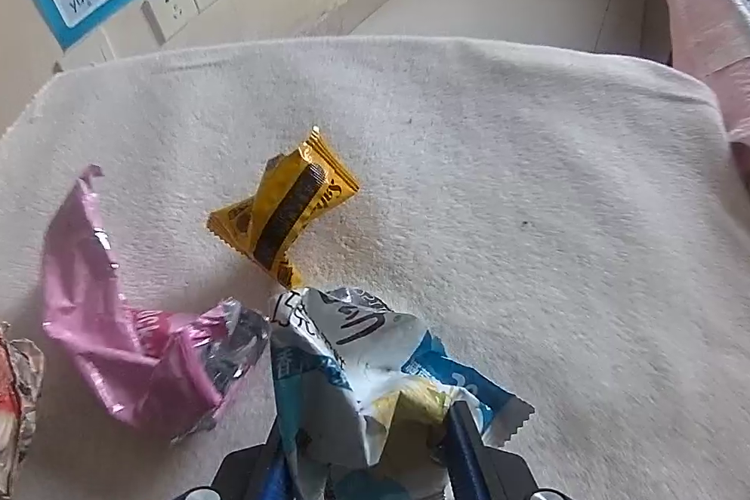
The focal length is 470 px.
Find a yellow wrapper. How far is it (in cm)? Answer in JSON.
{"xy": [288, 216], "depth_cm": 16.6}
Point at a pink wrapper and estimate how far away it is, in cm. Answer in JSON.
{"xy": [106, 337], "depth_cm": 16.1}
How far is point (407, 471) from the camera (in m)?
0.120
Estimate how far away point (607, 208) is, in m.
0.202
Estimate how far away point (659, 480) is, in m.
0.145
